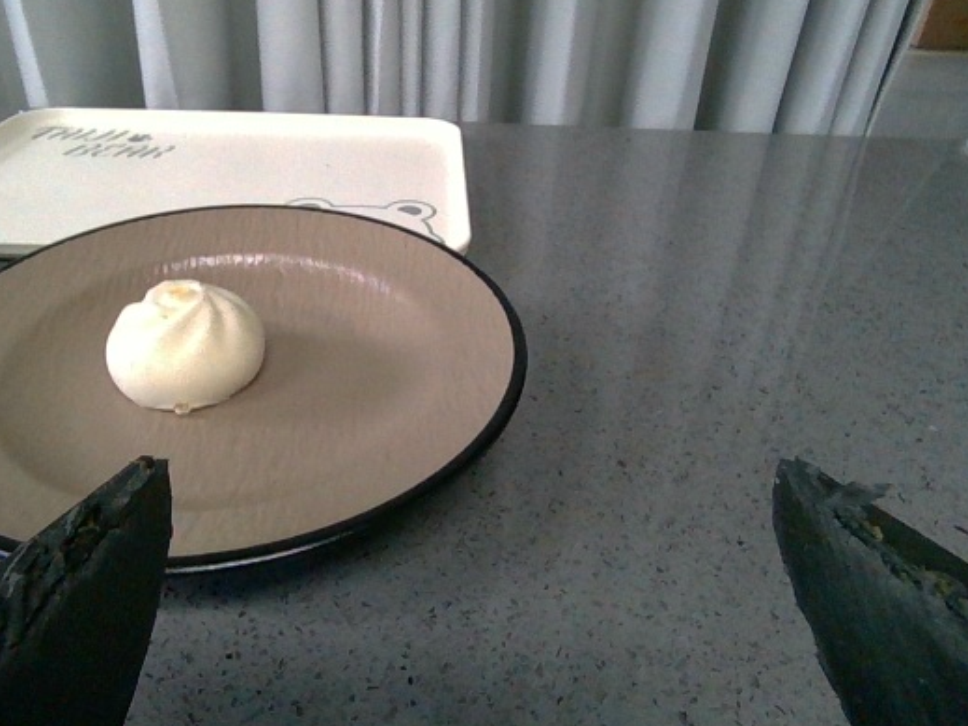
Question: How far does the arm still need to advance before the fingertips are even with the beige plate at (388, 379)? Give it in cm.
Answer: 16.4cm

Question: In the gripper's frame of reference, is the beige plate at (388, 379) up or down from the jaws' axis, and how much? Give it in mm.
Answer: down 99mm

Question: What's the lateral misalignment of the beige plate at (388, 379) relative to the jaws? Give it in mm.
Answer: left 11mm

